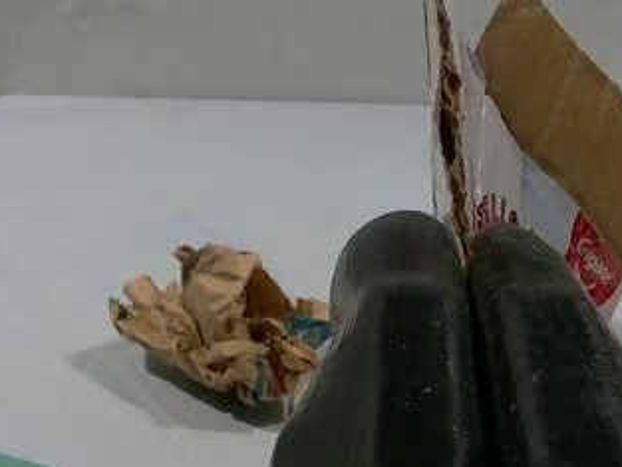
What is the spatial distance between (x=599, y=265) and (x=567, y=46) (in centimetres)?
5.4

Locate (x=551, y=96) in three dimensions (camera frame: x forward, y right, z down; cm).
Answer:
(17.2, 5.3, -3.0)

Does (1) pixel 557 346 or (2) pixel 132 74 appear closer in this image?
(1) pixel 557 346

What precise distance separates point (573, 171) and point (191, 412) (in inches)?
7.42

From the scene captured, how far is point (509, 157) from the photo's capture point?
16.2 centimetres

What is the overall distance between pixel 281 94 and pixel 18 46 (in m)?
0.267

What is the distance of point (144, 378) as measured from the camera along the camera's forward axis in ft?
1.100

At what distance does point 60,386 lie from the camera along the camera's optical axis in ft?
1.093

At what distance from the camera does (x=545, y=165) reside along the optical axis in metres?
0.172

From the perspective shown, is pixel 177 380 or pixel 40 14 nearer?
pixel 177 380

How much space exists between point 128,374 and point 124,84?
21.76 inches

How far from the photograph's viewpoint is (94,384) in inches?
13.09

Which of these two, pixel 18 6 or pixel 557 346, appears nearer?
pixel 557 346

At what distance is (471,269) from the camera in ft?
0.287

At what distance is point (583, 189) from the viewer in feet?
0.597

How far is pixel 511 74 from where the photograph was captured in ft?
0.538

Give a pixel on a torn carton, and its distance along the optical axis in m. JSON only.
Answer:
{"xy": [527, 142], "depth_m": 0.168}

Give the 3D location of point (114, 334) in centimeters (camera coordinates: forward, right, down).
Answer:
(36.8, -8.5, 4.4)
